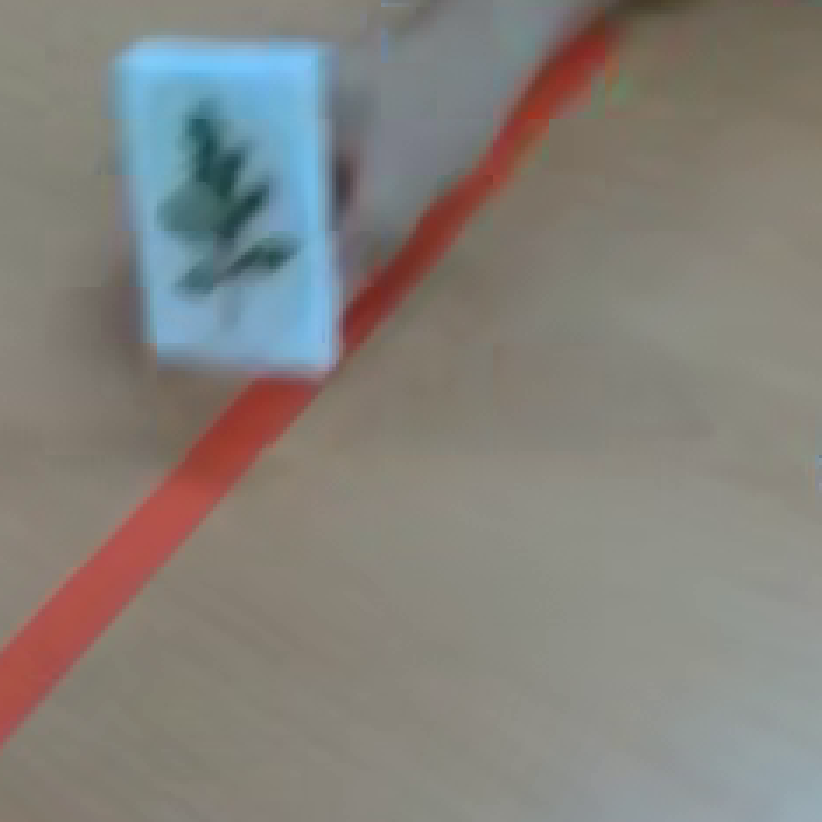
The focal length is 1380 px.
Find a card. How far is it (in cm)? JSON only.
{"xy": [222, 120], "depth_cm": 37.2}
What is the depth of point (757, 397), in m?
0.46
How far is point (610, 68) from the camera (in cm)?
57.9
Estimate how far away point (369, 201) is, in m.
0.44
